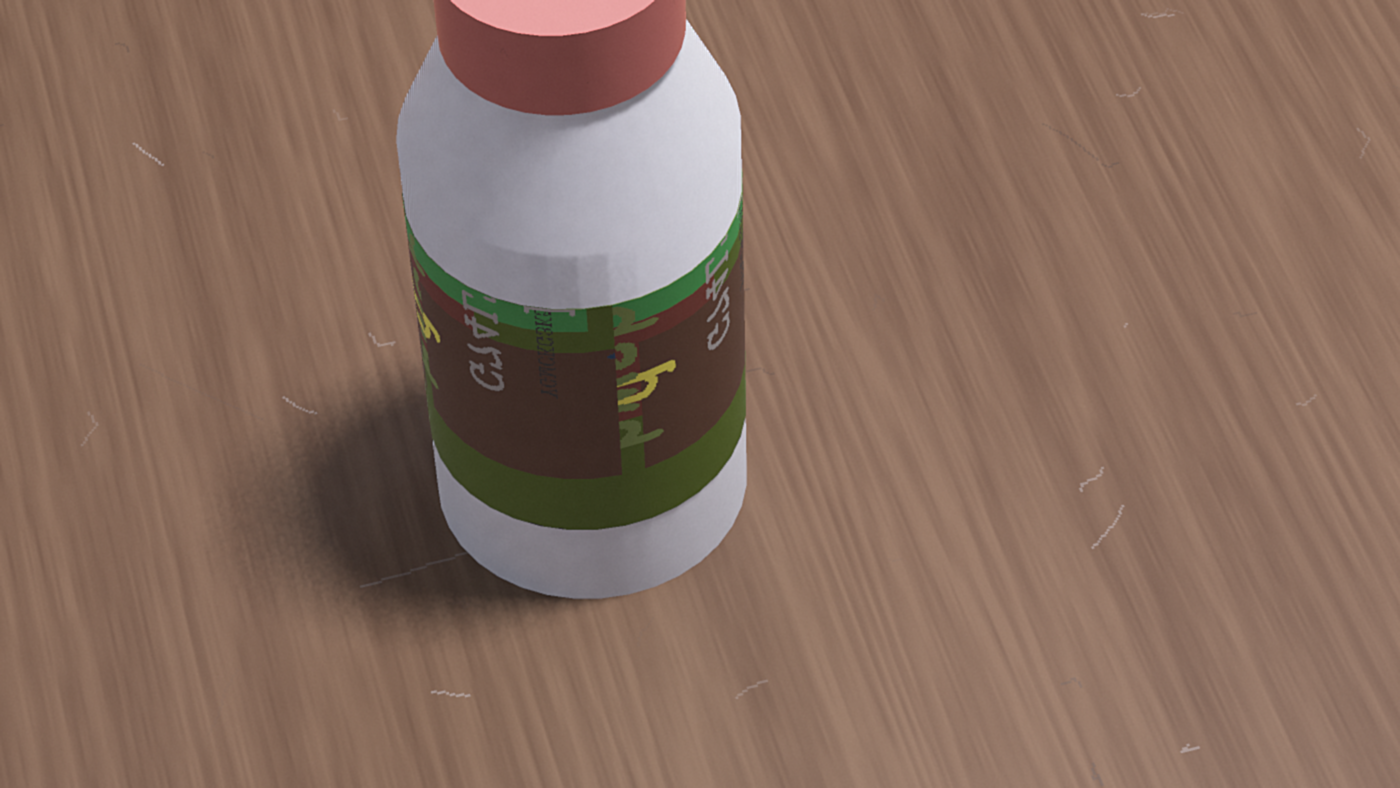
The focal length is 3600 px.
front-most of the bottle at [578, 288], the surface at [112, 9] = the bottle at [578, 288]
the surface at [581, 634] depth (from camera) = 18.9 inches
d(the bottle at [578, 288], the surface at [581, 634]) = 2.5 inches
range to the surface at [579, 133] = 16.8 inches
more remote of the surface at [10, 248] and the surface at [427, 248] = the surface at [10, 248]
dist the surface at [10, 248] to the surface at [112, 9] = 2.0 inches
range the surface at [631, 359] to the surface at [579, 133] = 1.4 inches
